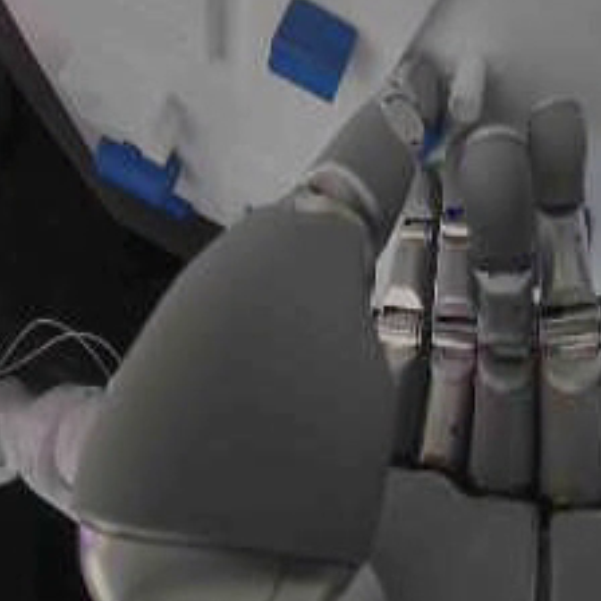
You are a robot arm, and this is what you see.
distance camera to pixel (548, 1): 6.3 cm
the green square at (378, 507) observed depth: No green square in this image
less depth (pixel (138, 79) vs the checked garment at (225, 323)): Not in this picture
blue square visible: Yes
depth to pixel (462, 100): 8.9 cm
